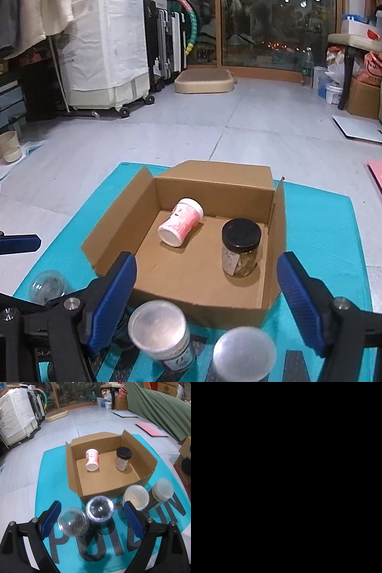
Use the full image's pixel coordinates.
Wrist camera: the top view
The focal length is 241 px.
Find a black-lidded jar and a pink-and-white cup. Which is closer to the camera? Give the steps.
Black-lidded jar: at (241, 247), depth: about 31.9 cm
Pink-and-white cup: at (181, 221), depth: about 40.6 cm
Depths: 31.9 < 40.6
Closer to the camera: black-lidded jar
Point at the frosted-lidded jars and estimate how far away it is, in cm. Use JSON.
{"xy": [158, 329], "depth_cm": 20.0}
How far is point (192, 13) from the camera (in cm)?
155.9
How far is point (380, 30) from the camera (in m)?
0.878
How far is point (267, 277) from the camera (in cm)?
34.3
